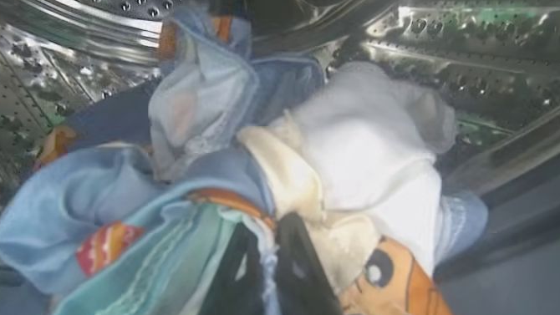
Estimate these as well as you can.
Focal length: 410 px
### How far does the camera sit from the surface at (143, 32)?
a. 0.113 metres
b. 0.214 metres
c. 0.405 metres
d. 0.767 metres
c

### Is the surface at (94, 17) or the surface at (554, 276) the nearer one?
a. the surface at (554, 276)
b. the surface at (94, 17)
a

### how far away is the surface at (495, 281) from the camera in this shot
a. 0.147 metres
b. 0.083 metres
a

### Can you tell how far the surface at (480, 292) is from the camera?
a. 0.149 metres
b. 0.303 metres
a

### Report the point-to-point distance between the surface at (94, 17) and the surface at (495, 281).
a. 0.236 metres
b. 0.383 metres
b

### Range to the surface at (521, 307)?
a. 0.137 metres
b. 0.289 metres
c. 1.280 metres
d. 0.608 metres
a

### Distance between the surface at (480, 292) and the surface at (143, 32) please
a. 0.372 metres
b. 0.752 metres
a

